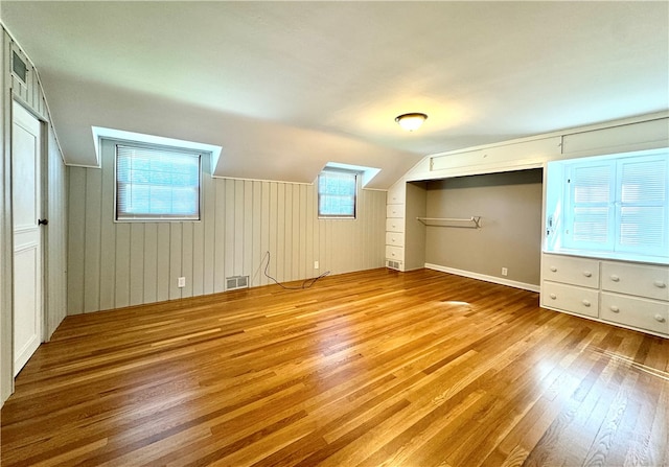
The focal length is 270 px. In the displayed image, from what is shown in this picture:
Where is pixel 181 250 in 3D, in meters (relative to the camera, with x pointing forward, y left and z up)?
(3.79, 2.15, -0.23)

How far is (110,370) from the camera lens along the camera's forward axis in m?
2.06

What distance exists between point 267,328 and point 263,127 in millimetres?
2363

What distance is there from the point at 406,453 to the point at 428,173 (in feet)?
14.9

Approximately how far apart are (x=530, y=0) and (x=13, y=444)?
3.46 meters

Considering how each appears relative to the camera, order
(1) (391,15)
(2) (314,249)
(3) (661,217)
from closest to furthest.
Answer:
(1) (391,15) → (3) (661,217) → (2) (314,249)

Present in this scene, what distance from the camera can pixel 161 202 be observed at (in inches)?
144

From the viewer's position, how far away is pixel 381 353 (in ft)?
7.78

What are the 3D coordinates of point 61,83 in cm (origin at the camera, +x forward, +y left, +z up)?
(224, 226, 125)

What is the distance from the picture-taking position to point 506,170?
158 inches

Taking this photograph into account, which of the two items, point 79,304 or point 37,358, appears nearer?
point 37,358

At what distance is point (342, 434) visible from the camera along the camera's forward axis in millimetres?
1489

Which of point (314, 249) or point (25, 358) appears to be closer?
point (25, 358)

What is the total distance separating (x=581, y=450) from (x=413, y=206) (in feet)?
15.6

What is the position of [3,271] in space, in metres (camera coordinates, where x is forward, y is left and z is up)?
(1.67, 2.04, -0.23)

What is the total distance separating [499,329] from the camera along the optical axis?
2.89 m

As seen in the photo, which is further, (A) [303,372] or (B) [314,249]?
(B) [314,249]

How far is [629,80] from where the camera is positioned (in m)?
2.18

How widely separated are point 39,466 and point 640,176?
5765 mm

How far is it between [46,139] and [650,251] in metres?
6.53

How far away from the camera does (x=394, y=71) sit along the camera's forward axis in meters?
2.07

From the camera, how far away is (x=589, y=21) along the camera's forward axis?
1520mm

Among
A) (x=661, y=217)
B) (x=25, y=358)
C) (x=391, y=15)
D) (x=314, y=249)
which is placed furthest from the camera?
(x=314, y=249)
